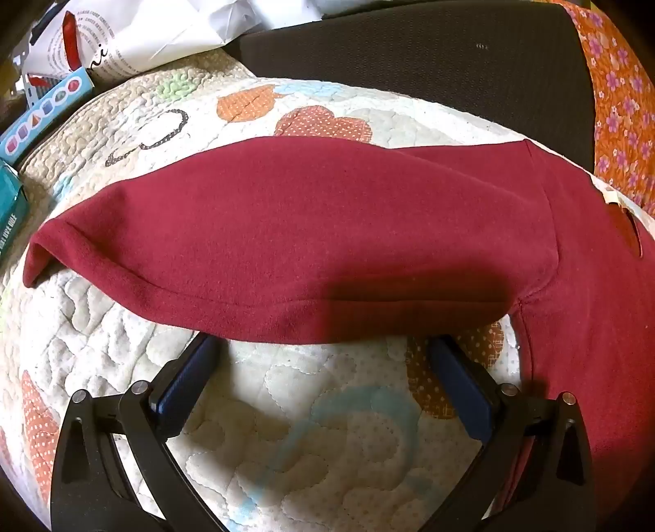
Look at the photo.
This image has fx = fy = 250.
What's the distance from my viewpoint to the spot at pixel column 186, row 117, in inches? Roughly 8.6 in.
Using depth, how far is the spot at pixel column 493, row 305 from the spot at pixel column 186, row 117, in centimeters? I get 32.5 cm.
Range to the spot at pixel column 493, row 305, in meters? It's 0.094 m away.
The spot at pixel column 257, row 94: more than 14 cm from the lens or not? Yep.
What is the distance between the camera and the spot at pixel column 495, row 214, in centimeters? 11.1 cm, roughly.
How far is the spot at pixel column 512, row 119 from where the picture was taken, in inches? Its depth is about 9.5 in.
